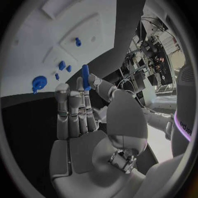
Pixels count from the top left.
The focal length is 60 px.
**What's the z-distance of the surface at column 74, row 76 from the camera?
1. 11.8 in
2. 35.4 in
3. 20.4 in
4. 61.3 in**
1.

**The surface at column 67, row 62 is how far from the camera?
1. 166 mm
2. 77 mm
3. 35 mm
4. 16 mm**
1.

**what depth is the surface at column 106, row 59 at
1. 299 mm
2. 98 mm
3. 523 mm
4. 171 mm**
1.

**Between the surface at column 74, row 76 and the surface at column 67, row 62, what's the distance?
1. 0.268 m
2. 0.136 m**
2.

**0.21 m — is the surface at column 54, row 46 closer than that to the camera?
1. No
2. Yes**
2.

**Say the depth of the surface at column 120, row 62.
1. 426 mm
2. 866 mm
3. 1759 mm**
1.

